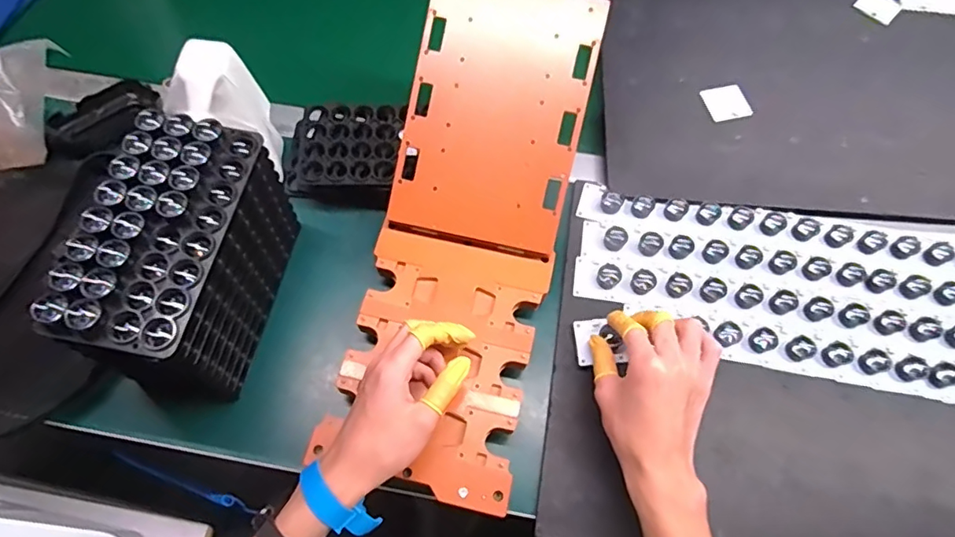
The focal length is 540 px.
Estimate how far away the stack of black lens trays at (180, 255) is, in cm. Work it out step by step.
Edges: (254, 133), (149, 391)
True size ≈ 23.6 cm
Size in pixels = √((254 - 149)² + (391 - 133)²) = 279 px
Distance = focal length · true size / size in pixels = 540 · 23.6 / 279 = 45.7 cm
